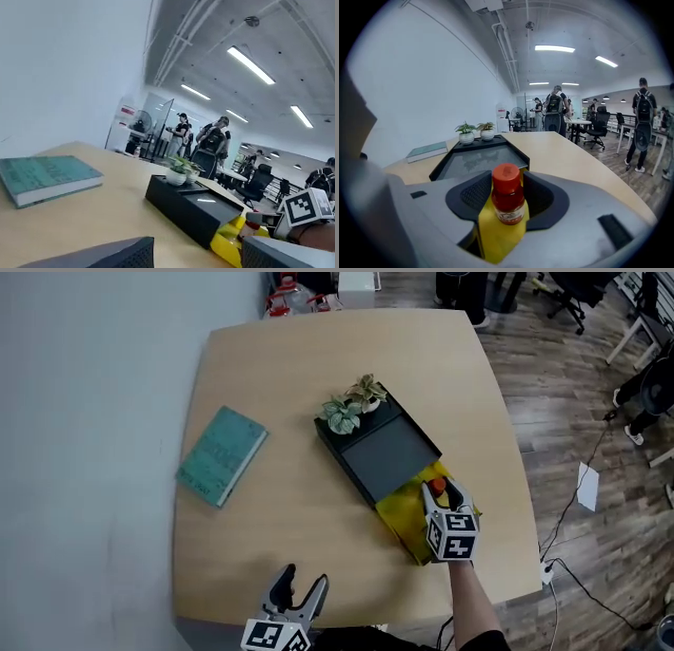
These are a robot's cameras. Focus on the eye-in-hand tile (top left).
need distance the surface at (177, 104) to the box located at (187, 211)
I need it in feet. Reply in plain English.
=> The Euclidean distance from the surface at (177, 104) to the box located at (187, 211) measures 17.9 ft.
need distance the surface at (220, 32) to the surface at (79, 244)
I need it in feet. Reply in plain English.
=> The Euclidean distance from the surface at (220, 32) to the surface at (79, 244) measures 13.5 ft.
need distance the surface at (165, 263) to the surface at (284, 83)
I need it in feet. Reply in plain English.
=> The Euclidean distance from the surface at (165, 263) to the surface at (284, 83) measures 16.0 ft.
